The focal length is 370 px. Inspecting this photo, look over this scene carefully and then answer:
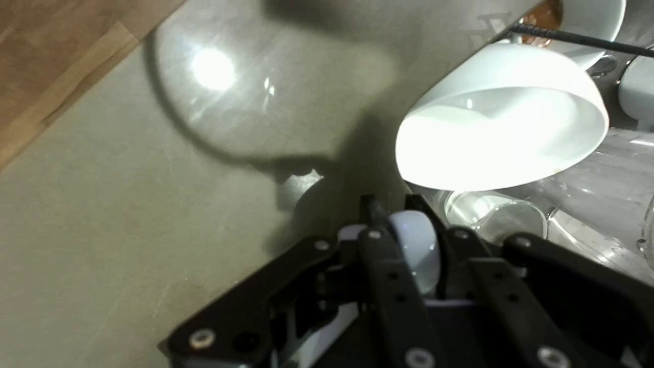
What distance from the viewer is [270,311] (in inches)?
3.70

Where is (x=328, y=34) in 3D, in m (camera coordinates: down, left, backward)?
(-0.065, 0.001, -0.161)

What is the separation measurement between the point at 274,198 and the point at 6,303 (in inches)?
5.85

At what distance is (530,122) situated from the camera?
300 mm

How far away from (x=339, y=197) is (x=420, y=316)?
0.112 m

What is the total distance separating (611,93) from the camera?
0.391 m

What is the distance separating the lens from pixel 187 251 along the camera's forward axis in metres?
0.192

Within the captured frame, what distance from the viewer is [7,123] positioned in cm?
102.2

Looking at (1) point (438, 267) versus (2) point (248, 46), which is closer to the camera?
(1) point (438, 267)

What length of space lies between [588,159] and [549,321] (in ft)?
0.919

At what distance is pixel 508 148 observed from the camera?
1.063 feet

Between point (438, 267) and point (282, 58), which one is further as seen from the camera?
point (282, 58)

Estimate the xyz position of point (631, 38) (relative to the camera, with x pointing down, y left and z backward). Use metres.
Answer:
(-0.146, -0.299, -0.373)

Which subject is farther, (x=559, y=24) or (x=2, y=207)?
(x=559, y=24)

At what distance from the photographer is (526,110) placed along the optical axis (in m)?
0.290

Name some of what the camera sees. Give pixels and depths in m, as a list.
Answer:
- tilted white bowl (504,117): 0.303 m

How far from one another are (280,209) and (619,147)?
0.866 ft

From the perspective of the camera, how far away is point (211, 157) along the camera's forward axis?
0.577ft
